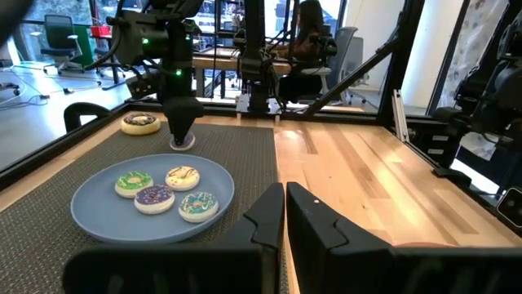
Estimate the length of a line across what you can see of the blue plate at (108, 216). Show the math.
True size: about 20.1 cm
Opposite edges: (72, 198), (232, 198)
Size in pixels = 232 - 72 = 160 px
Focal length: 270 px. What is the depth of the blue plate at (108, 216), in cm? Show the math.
Distance from the camera = focal length * true size / size in pixels = 270 * 20.1 / 160 = 33.9 cm
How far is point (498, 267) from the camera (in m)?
0.035
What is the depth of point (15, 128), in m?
2.741
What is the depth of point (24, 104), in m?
3.445
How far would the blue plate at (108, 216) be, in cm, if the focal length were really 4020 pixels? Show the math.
Distance from the camera = focal length * true size / size in pixels = 4020 * 20.1 / 160 = 505.0 cm
